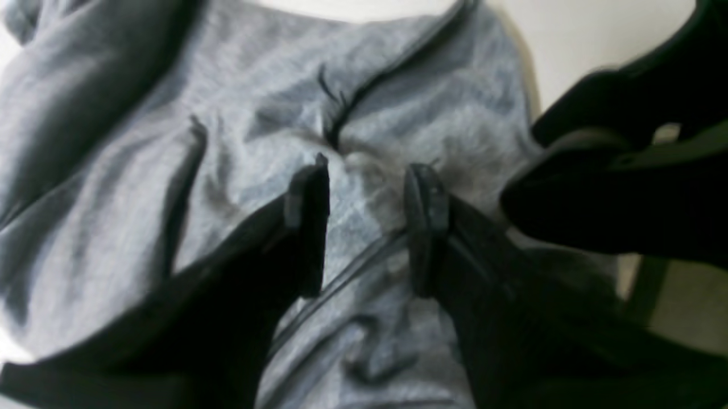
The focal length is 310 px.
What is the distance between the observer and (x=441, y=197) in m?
0.085

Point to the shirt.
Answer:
(227, 113)

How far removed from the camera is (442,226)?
81mm

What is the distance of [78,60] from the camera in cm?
16.3

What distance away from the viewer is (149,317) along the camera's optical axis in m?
0.054

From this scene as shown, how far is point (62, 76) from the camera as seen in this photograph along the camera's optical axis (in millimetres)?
161

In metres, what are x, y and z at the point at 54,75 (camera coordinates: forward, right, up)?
(0.161, -0.168, 0.071)

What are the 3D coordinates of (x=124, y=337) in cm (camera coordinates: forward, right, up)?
(5.0, -4.0, -2.1)

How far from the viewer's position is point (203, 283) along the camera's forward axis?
0.062 meters

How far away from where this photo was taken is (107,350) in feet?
0.155

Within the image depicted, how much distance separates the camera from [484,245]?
0.074 m
